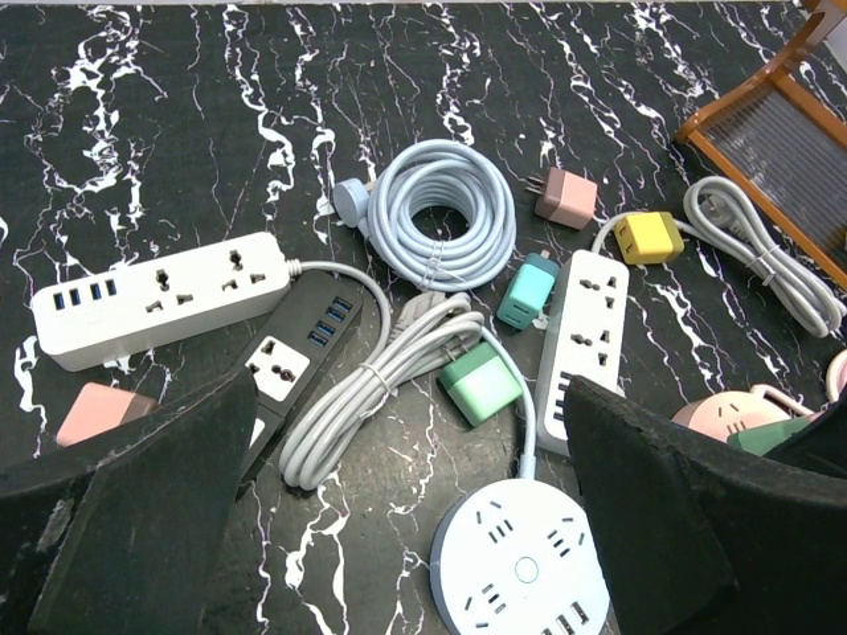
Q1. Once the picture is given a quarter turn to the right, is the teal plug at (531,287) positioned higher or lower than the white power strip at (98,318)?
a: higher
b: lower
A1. b

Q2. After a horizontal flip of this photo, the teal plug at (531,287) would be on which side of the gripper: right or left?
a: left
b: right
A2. a

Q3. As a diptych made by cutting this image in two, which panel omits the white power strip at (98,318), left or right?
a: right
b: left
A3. a

